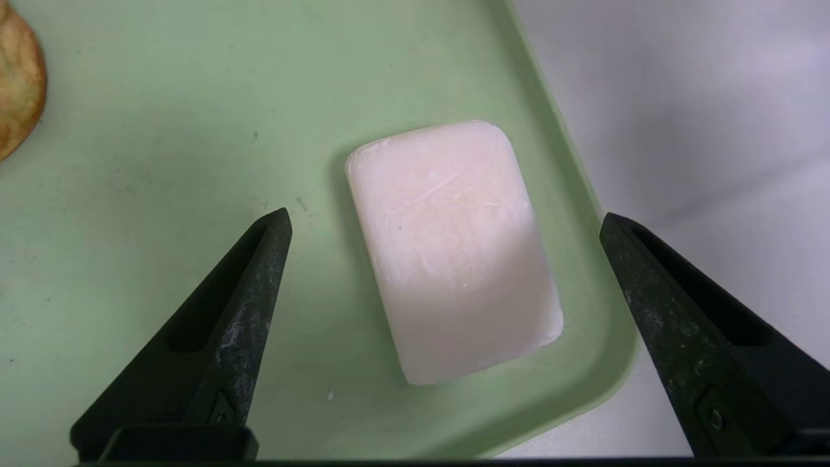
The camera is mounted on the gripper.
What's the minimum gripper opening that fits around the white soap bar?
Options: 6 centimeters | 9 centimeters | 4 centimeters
6 centimeters
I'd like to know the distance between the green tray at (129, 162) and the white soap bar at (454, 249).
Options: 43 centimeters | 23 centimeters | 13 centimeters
13 centimeters
